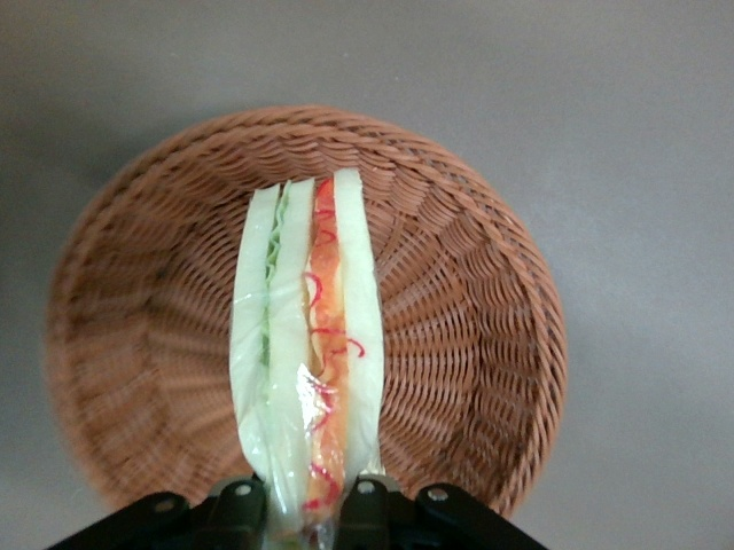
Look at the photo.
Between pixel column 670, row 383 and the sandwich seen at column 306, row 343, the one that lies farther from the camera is pixel column 670, row 383.
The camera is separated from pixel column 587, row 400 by 30.2 centimetres.
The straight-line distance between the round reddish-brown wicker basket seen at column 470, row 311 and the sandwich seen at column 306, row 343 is 17.3 centimetres.
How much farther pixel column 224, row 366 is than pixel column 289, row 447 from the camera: 17.3 centimetres.
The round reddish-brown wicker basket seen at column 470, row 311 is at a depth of 27.9 centimetres.
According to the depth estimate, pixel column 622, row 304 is 28.9 centimetres from the camera.
